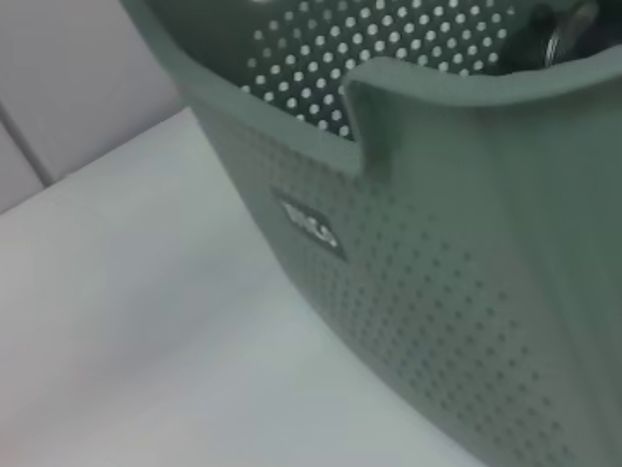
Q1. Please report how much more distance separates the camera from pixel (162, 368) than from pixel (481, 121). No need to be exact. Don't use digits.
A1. Thirteen inches.

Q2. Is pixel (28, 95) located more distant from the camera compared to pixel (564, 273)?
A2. Yep.

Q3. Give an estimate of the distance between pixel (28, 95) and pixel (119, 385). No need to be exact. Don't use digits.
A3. Twelve inches.

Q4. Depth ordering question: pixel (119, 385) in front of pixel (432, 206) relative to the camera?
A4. Nope.

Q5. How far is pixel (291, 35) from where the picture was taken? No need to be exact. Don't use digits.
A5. Twenty-one inches.

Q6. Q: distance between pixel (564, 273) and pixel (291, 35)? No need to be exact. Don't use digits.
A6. Thirteen inches.

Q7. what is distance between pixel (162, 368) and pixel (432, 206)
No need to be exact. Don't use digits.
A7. Twelve inches.

